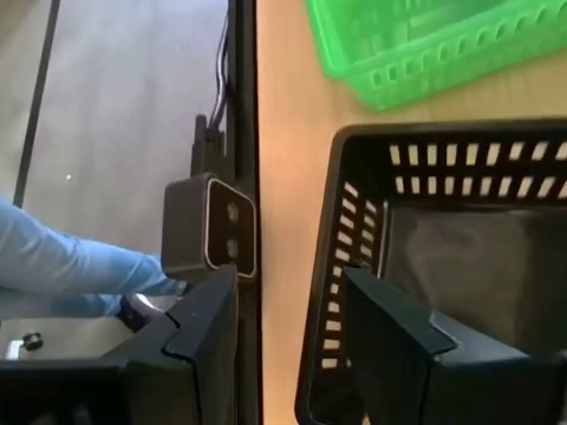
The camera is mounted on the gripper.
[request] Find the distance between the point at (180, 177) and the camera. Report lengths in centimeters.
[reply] about 132.8 cm
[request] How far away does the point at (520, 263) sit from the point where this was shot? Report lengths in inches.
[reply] about 6.7 in
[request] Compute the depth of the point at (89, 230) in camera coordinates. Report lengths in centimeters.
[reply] about 142.0 cm
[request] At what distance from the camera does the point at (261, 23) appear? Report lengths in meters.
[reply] about 0.261 m
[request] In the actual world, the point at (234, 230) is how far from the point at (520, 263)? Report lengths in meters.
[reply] about 0.126 m
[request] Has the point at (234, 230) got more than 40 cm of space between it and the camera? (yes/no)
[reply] no
